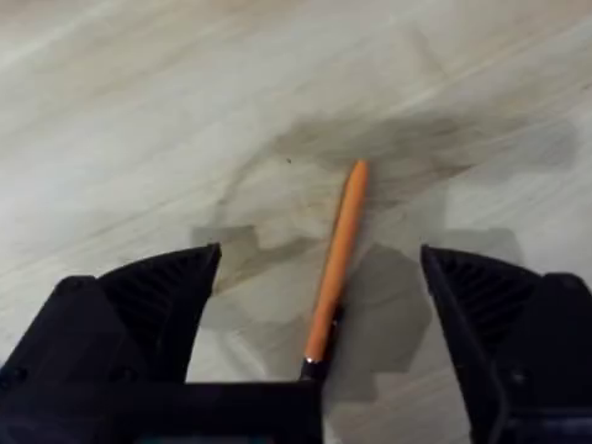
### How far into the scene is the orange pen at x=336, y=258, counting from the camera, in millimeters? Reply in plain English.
The depth of the orange pen at x=336, y=258 is 249 mm.

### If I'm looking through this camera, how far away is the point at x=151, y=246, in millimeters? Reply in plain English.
Seen from the camera, the point at x=151, y=246 lies at a depth of 267 mm.

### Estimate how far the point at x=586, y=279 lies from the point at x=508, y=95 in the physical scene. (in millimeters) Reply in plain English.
The 3D distance between the point at x=508, y=95 and the point at x=586, y=279 comes to 110 mm.

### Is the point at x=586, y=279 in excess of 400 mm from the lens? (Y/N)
N

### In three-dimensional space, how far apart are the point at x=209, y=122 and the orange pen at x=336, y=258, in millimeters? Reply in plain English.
The Euclidean distance from the point at x=209, y=122 to the orange pen at x=336, y=258 measures 109 mm.

